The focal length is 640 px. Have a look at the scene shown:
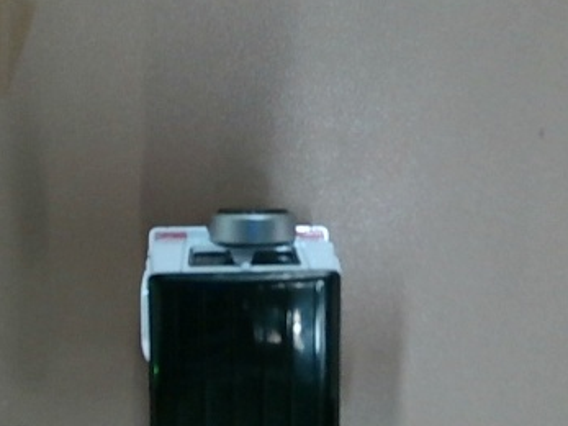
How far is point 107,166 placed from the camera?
0.593 feet

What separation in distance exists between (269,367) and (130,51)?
10.0 cm

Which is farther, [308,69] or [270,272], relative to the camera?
[308,69]

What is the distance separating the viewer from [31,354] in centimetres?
18.2

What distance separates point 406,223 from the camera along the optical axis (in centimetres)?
19.3

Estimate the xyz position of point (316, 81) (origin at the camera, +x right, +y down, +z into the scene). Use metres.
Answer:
(0.009, -0.039, 0.186)

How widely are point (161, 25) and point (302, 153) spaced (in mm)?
54

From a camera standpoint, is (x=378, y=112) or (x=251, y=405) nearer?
(x=251, y=405)

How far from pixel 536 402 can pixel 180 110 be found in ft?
0.47

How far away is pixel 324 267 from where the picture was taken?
137mm

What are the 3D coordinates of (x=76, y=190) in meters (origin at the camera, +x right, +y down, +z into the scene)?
(-0.060, -0.006, 0.180)

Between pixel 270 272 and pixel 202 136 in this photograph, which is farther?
pixel 202 136

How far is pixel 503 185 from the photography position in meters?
0.20

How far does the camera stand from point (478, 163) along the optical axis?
194 mm

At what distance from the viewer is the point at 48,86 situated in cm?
17.7

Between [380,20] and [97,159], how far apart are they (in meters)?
0.09

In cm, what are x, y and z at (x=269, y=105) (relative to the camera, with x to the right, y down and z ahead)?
(-0.4, -3.1, 18.5)

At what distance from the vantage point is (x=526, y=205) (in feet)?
0.65

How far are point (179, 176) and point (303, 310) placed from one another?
0.07m

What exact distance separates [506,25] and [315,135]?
0.219 feet

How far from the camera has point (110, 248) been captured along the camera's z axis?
0.18 metres
